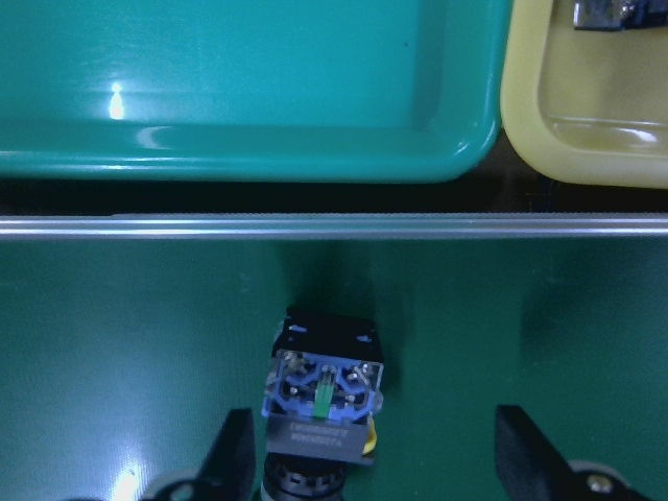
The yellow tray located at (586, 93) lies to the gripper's right.
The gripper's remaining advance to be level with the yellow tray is 6.6 centimeters.
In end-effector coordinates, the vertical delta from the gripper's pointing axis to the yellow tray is 12.0 centimeters up.
